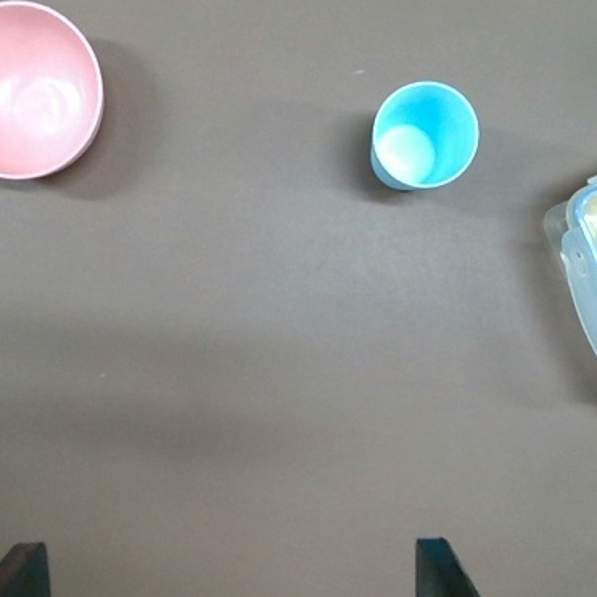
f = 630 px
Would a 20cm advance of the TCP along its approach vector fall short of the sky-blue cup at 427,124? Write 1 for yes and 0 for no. 1
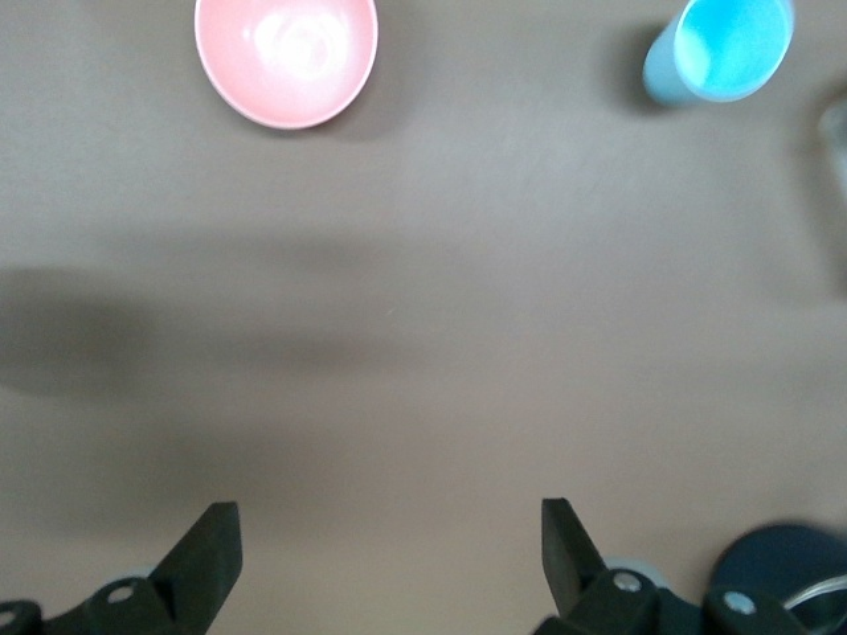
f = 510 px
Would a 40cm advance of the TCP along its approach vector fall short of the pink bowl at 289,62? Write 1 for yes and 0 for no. 0
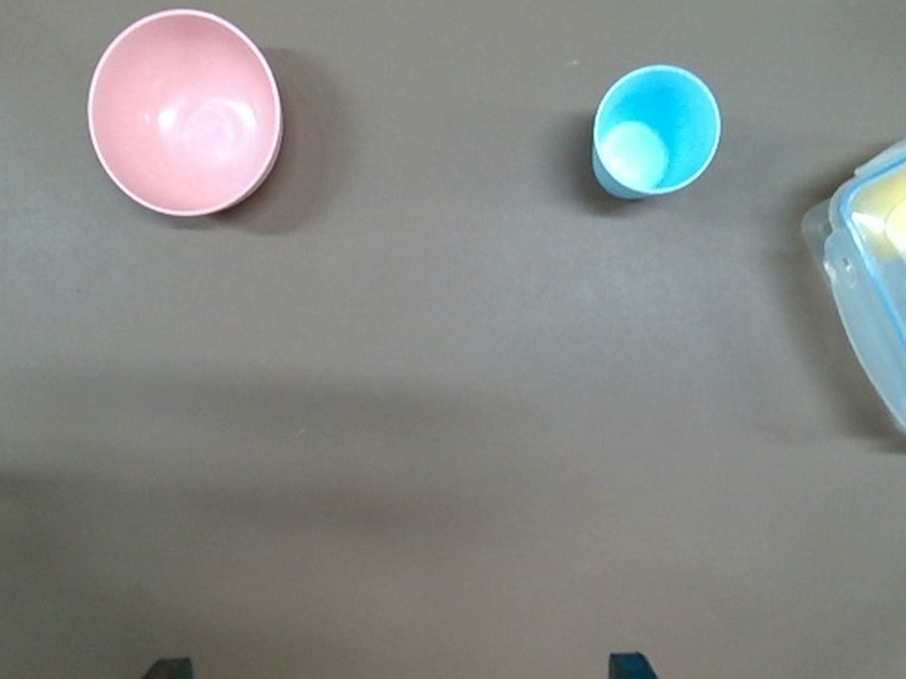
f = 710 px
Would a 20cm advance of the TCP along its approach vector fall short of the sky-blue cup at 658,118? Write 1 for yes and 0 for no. 1
